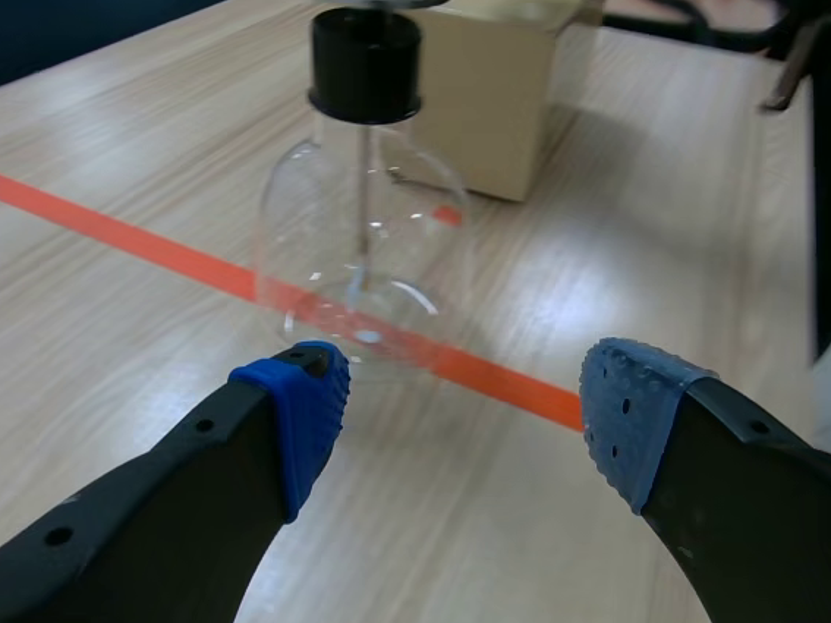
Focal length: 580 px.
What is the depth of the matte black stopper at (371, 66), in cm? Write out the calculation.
Physical span ≈ 3.4 cm
Opposite edges: (312, 64), (418, 68)
Span in the image = sqrt((418 - 312)^2 + (68 - 64)^2) = 106 px
Depth = focal length * physical span / span in the image = 580 * 3.4 / 106 = 18.6 cm
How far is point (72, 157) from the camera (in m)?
0.387
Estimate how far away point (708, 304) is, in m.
0.309
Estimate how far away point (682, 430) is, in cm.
10.2
